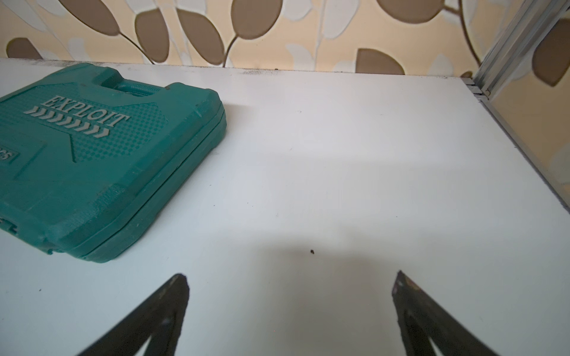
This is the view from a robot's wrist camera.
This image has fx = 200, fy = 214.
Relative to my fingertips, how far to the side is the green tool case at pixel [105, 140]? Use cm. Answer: left 17.5 cm
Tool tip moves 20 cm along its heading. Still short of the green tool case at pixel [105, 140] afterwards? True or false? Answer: false
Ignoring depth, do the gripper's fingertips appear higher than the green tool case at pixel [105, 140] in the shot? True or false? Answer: false
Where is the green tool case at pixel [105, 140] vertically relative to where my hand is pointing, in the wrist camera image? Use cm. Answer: up 3.1 cm
